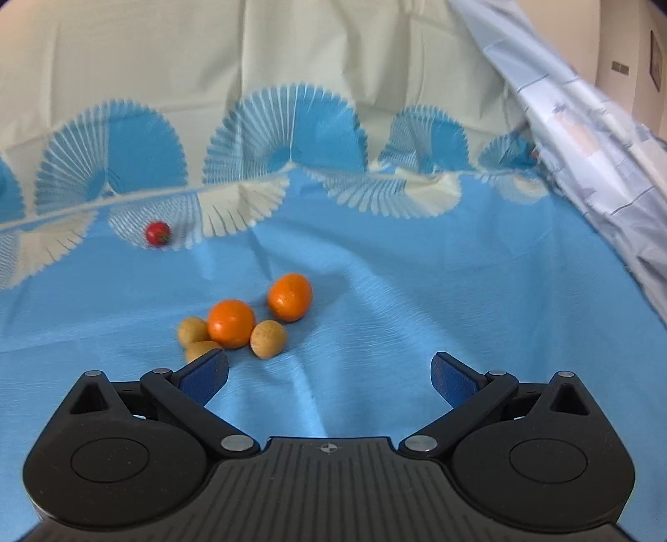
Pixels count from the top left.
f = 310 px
Q1. Ranking the objects by how close they appear to the image's bottom edge, closest first, does the small red tomato at pixel (158, 234) rank above the tan fruit at pixel (269, 335)?
A1. no

Q2. Measuring sideways from the small red tomato at pixel (158, 234), which edge of the frame, right or left, could a ruler reach in the shortest distance?
A2. left

Q3. If the wrist camera were aimed at the small red tomato at pixel (158, 234), which way should it pan to aim at the tan fruit at pixel (269, 335), right or left?
A3. right

